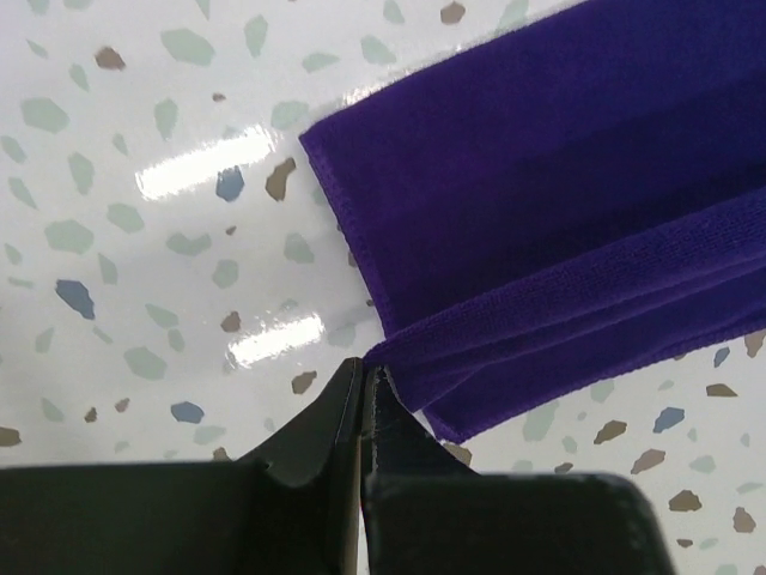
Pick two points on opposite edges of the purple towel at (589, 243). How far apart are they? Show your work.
Actual size ≈ 16.7 cm
Edges: (510, 33), (636, 367)
Apparent size = sqrt((636 - 510)^2 + (367 - 33)^2) = 357 px
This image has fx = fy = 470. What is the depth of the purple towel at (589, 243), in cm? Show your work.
Distance from the camera = focal length * actual size / apparent size = 470 * 16.7 / 357 = 22.0 cm
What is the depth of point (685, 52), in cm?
19.7
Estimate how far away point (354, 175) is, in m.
0.202
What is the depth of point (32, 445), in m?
0.229
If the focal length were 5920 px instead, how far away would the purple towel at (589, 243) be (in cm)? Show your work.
Distance from the camera = focal length * actual size / apparent size = 5920 * 16.7 / 357 = 276.9 cm
